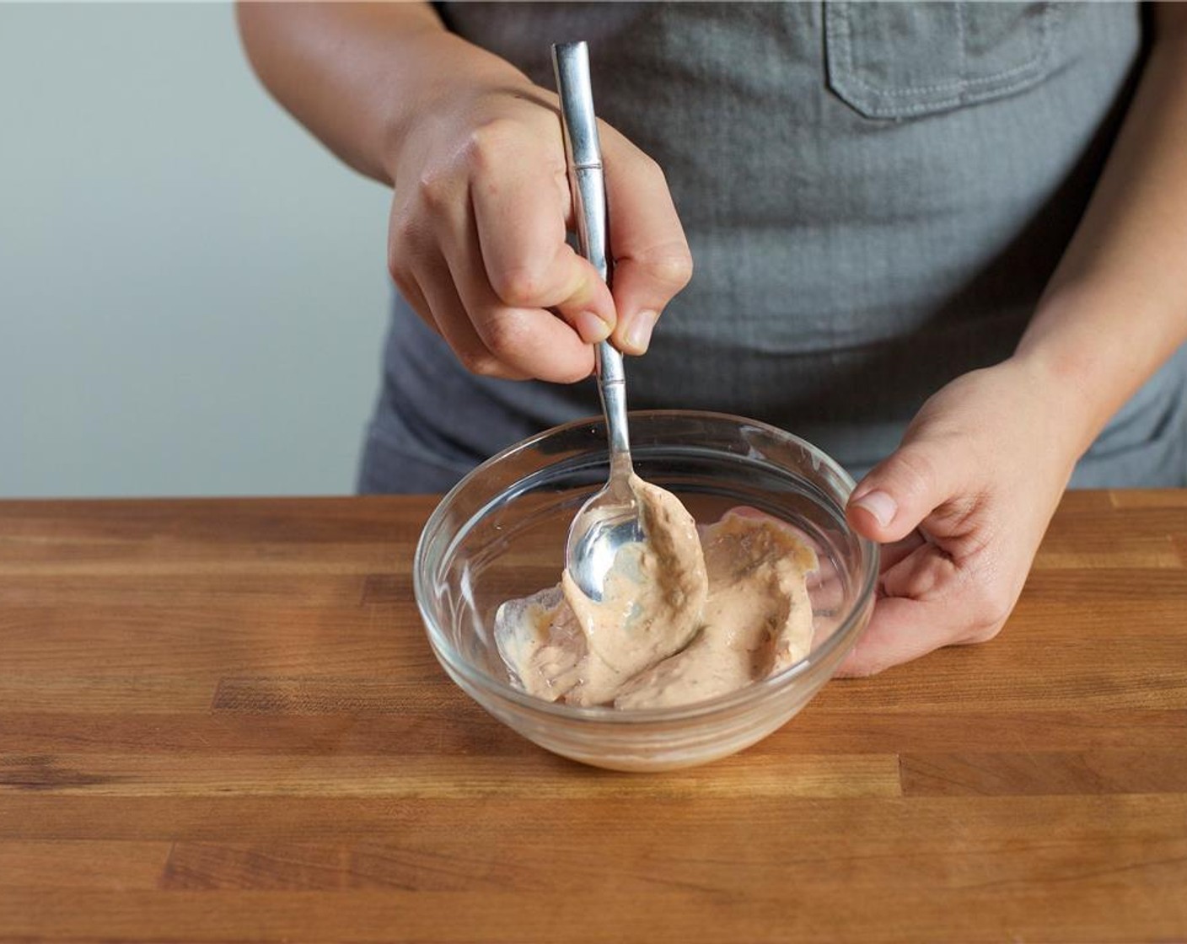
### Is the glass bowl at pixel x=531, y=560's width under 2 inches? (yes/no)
no

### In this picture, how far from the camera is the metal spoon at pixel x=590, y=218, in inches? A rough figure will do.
24 inches

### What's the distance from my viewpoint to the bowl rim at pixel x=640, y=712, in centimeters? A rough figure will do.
56 centimeters

